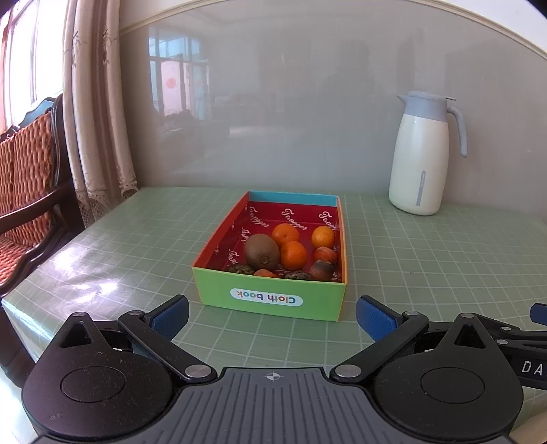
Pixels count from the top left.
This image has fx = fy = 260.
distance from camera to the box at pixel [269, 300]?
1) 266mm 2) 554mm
1) 266mm
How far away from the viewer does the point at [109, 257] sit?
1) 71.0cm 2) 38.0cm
2) 38.0cm
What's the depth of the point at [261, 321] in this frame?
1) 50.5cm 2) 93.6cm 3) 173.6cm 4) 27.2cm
4) 27.2cm
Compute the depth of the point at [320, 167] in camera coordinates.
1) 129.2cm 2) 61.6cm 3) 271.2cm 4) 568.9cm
2) 61.6cm
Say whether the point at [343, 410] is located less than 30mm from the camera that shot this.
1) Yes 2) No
2) No
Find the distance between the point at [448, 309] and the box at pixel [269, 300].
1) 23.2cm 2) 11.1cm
1) 23.2cm
